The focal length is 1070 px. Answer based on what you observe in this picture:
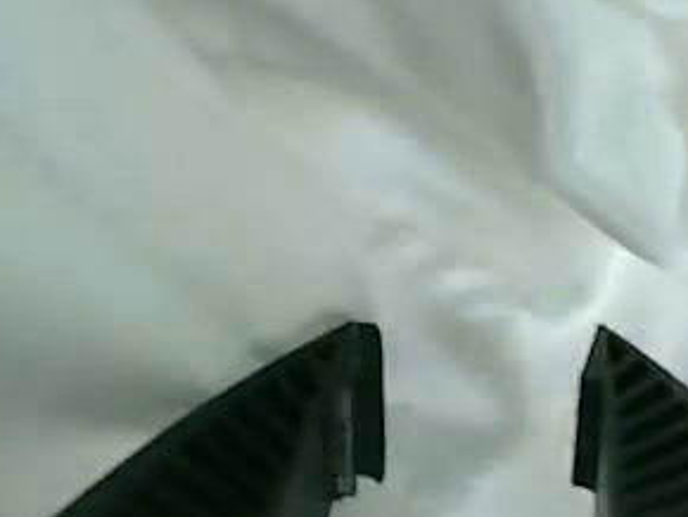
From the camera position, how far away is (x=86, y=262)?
15.6 centimetres

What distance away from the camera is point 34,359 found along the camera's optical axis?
0.164 meters

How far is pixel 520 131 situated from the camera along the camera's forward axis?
13.6 cm

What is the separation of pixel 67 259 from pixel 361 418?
51 millimetres

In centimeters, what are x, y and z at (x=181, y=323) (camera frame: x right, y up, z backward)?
(-2.3, -0.9, -15.5)

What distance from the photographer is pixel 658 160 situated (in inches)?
5.44

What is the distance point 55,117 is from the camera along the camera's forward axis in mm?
149

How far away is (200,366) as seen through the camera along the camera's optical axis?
0.518 feet

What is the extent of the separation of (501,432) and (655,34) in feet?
0.198

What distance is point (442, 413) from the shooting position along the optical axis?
0.503ft

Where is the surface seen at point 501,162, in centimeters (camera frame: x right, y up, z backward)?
(2.1, 1.3, -14.0)

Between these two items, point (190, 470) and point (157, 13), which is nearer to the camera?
point (190, 470)

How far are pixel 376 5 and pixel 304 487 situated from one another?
0.201 feet

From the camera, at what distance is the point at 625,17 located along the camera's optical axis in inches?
5.26

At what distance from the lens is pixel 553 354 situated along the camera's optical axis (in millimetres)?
150

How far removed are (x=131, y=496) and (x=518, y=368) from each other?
64mm

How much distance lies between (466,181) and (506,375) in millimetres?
29

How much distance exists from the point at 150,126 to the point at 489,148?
45mm

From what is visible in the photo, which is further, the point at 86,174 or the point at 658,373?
the point at 86,174

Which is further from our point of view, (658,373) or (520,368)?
(520,368)

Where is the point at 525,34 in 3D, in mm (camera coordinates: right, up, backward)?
(22, 28, -130)
